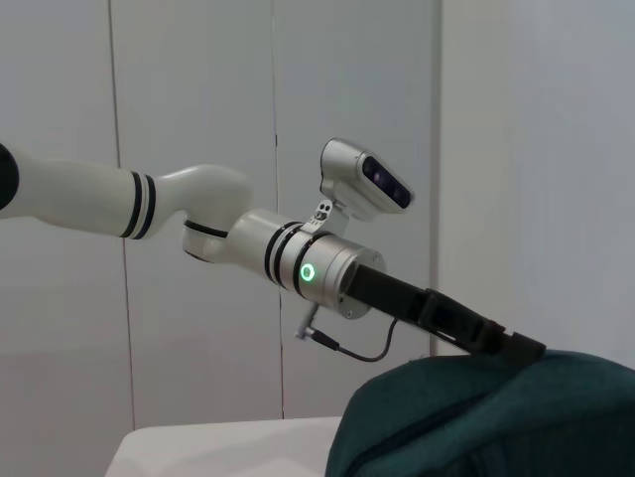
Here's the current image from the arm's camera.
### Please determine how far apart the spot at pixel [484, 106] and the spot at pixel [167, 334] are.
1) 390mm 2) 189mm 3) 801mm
3) 801mm

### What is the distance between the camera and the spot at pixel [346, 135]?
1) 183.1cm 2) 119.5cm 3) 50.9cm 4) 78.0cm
2) 119.5cm

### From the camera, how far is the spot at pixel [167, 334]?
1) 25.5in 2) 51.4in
2) 51.4in

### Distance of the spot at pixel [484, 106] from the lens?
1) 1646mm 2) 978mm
2) 978mm

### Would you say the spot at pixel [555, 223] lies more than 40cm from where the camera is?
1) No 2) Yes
2) Yes

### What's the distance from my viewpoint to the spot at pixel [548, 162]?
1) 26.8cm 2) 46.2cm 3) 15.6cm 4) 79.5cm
4) 79.5cm

